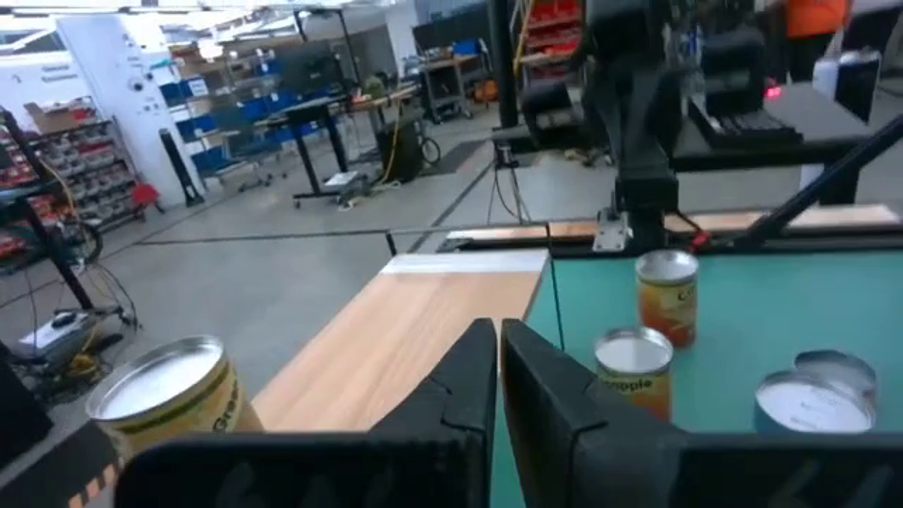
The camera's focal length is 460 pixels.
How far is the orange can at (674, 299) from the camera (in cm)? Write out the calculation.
Real span ≈ 6.2 cm
Edges: (638, 299), (696, 299)
Apparent span = 696 − 638 = 58 px
Depth = focal length × real span / apparent span = 460 × 6.2 / 58 = 49.2 cm
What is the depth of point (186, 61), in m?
5.122
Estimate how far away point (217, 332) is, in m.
2.570
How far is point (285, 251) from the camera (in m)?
3.484
